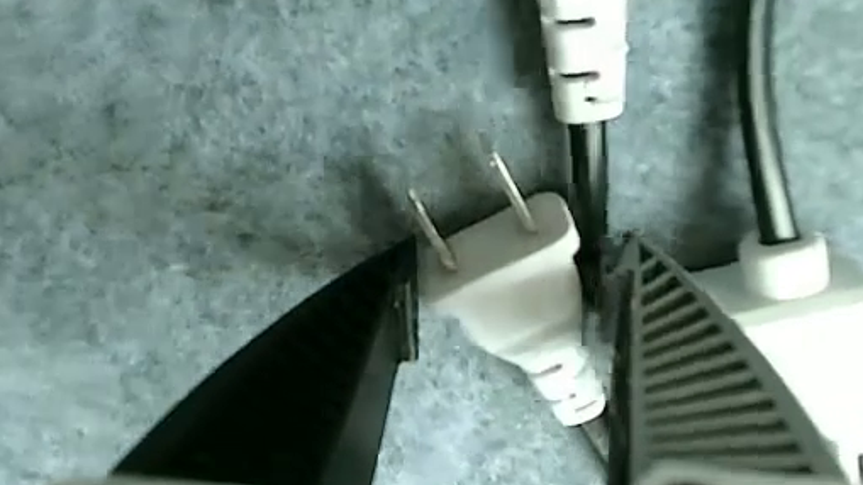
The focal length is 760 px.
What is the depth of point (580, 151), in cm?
10.7
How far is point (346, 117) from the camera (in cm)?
10.9
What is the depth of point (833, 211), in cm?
11.7
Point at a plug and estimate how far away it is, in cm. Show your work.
Location: (502, 258)
Edge pixels: (432, 307), (579, 283)
Span in the image = sqrt((579 - 432)**2 + (307 - 283)**2) = 149 px
Real span ~ 2.2 cm
Distance = focal length * real span / span in the image = 760 * 2.2 / 149 = 11.2 cm
